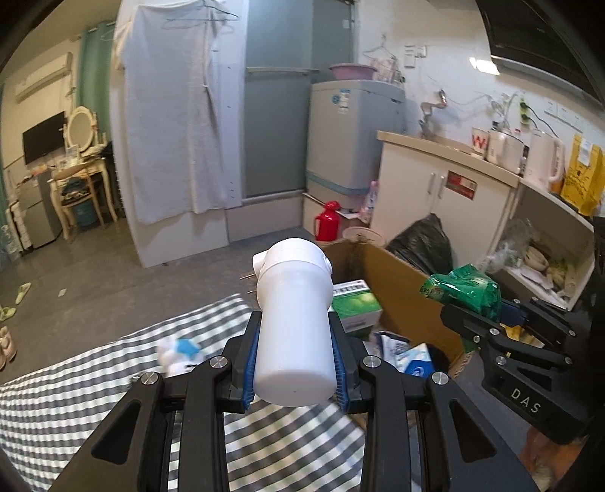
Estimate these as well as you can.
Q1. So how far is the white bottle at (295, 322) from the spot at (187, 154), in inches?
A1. roughly 50.6 inches

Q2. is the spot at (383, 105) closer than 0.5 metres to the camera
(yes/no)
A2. no

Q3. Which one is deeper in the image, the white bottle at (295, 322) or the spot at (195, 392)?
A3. the white bottle at (295, 322)

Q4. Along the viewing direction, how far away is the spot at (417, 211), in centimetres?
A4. roughly 99.5 centimetres

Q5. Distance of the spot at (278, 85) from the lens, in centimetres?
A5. roughly 116.2 centimetres

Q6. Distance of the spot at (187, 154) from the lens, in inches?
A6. roughly 42.4 inches

